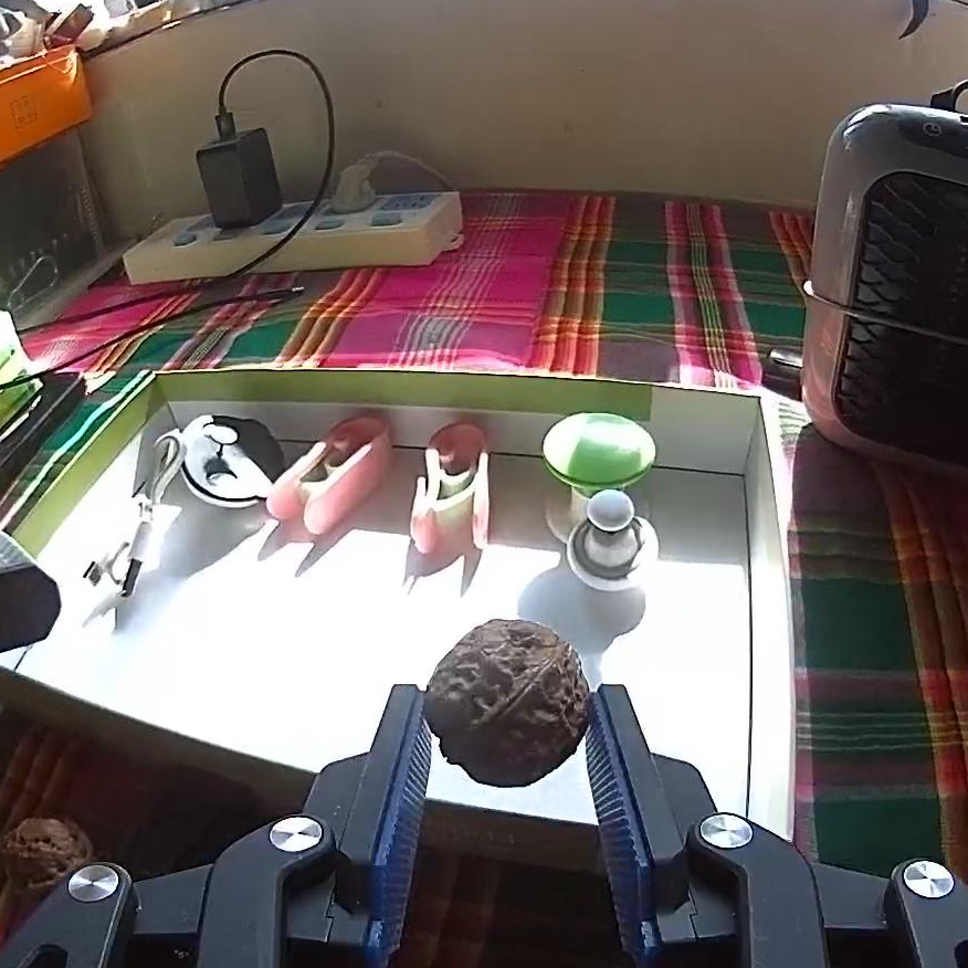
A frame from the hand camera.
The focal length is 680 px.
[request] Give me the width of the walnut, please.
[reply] 29 millimeters
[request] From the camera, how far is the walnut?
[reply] 107 millimeters
